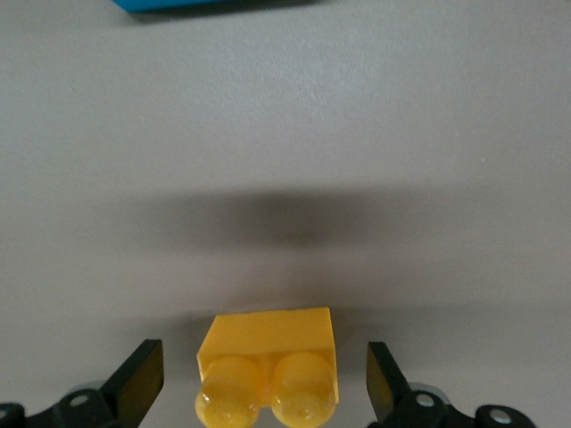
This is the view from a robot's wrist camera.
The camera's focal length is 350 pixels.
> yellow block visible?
yes
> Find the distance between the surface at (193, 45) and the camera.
158 mm
